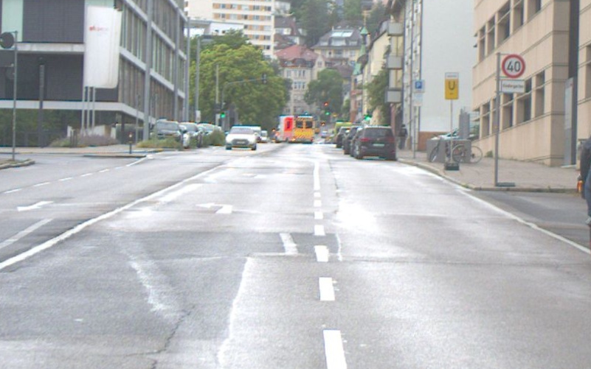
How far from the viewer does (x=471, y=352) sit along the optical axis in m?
16.8

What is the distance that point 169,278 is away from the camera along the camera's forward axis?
924 inches

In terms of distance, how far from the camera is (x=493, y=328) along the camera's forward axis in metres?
18.8

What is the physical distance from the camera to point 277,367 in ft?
50.6

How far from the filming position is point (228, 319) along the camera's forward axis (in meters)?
19.0

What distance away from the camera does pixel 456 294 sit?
2201 centimetres

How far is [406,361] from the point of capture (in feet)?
52.7

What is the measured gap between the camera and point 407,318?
63.5 ft

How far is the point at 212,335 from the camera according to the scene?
57.3 feet
